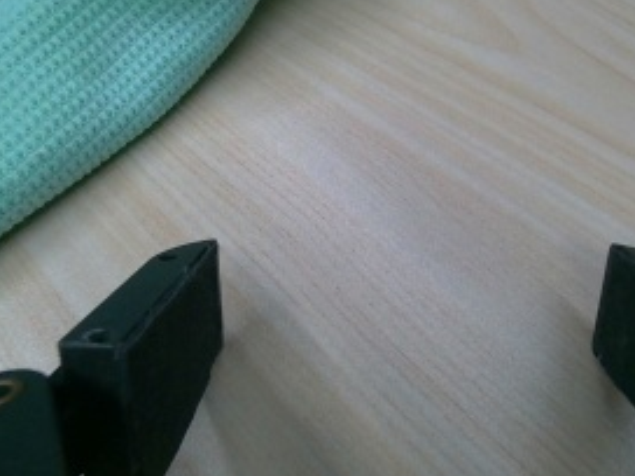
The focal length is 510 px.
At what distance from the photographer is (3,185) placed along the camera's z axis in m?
0.118

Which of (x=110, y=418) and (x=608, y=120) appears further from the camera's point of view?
(x=608, y=120)

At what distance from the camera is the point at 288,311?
10.9 centimetres

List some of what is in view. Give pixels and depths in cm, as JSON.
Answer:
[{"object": "green cloth", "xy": [40, 82], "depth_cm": 12.0}]

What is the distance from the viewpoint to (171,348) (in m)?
0.070

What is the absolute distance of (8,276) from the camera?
0.119 metres

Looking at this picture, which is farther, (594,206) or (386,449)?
(594,206)

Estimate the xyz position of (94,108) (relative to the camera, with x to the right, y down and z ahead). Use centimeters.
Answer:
(-5.3, -3.1, 12.4)

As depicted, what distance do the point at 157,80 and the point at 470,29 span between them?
9.0 centimetres

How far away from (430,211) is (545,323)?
0.035m

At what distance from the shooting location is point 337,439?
0.316 feet

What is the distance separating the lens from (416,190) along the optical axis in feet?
0.397

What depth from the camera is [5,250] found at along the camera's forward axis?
0.123 metres

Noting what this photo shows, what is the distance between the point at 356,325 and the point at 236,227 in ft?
0.120

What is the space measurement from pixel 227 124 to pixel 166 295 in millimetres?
76

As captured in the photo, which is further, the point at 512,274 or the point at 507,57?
the point at 507,57

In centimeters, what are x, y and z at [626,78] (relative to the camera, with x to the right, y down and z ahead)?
(8.6, -4.4, 13.3)

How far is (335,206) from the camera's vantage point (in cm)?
12.1
